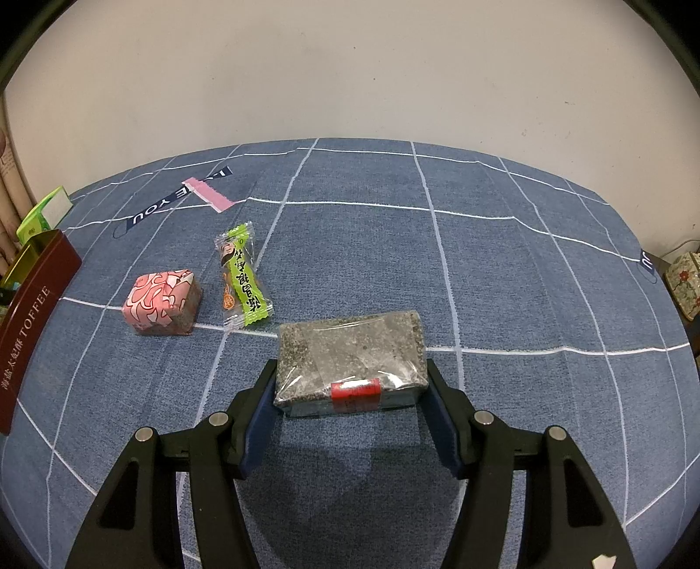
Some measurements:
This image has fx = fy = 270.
depth from camera for the spot at (315,479)
The depth is 9.3 centimetres.
Please tell me the depth of the spot at (465,92) as seen from the camera.
The depth is 24.4 centimetres.
Compute the depth of the spot at (356,121) in camera coordinates.
30.1 centimetres or so.
Estimate the camera's range to the spot at (336,297).
Approximately 15.2 centimetres.
depth of the spot at (148,258)
17.9 centimetres.
Which one is less deep in the scene, the spot at (390,351) or the spot at (133,255)?
The spot at (390,351) is closer to the camera.
